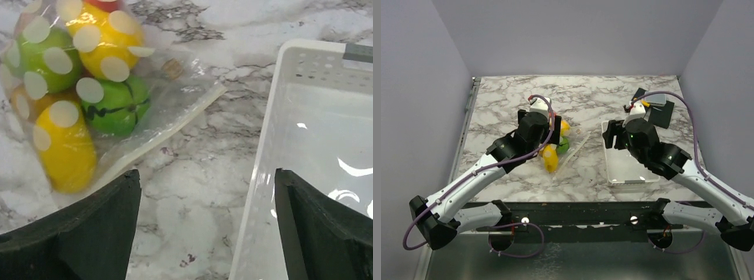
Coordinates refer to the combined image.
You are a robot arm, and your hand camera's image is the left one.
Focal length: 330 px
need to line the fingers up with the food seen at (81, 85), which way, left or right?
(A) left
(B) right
A
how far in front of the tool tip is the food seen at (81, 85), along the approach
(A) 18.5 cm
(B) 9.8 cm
A
